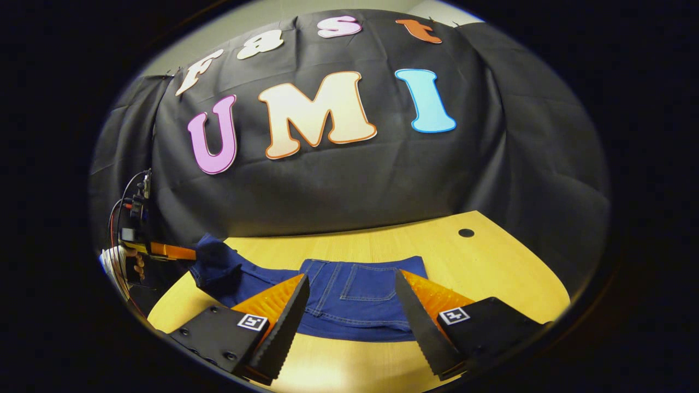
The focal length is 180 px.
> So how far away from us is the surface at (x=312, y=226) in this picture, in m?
0.638 metres
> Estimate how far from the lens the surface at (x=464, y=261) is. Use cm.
36.2 centimetres
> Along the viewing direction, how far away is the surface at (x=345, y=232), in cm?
64.6 centimetres
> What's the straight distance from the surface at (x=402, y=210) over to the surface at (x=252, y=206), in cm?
56.7 centimetres
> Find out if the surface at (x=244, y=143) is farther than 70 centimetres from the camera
nope
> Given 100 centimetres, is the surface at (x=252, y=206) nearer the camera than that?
yep
